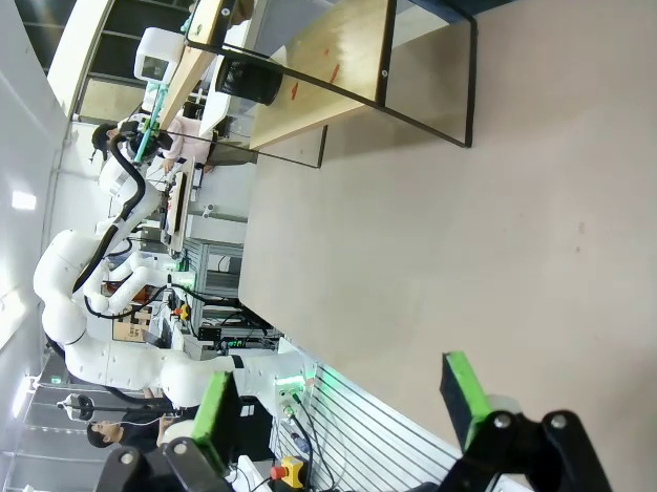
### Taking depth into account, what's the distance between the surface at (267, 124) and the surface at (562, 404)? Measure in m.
about 0.611 m

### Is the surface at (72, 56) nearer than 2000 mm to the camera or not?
no

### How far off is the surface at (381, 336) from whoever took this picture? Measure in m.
about 0.568 m

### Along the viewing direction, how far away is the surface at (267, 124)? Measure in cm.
about 64.3 cm

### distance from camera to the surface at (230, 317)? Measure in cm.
about 261.4 cm

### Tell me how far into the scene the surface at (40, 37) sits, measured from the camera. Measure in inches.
about 127.9 in

